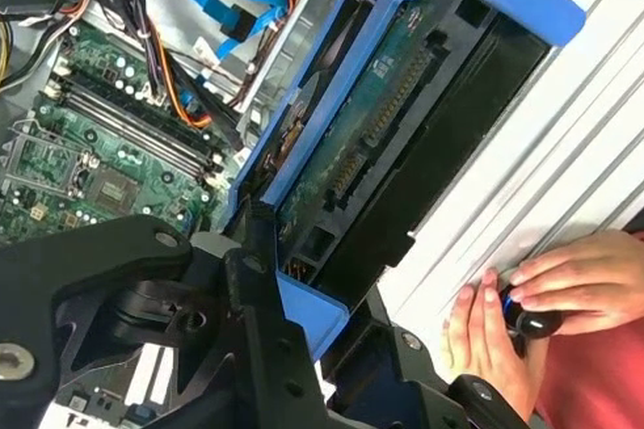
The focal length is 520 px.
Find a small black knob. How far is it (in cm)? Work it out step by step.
Pixel: (535, 324)
Opposite edges: (502, 304), (554, 331)
Span in the image = √((554 - 502)² + (331 - 304)²) = 59 px
True span ≈ 5.5 cm
Depth = focal length × true span / span in the image = 520 × 5.5 / 59 = 48.5 cm
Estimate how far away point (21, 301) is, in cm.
7.9
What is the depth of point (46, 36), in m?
0.417
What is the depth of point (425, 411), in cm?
9.7
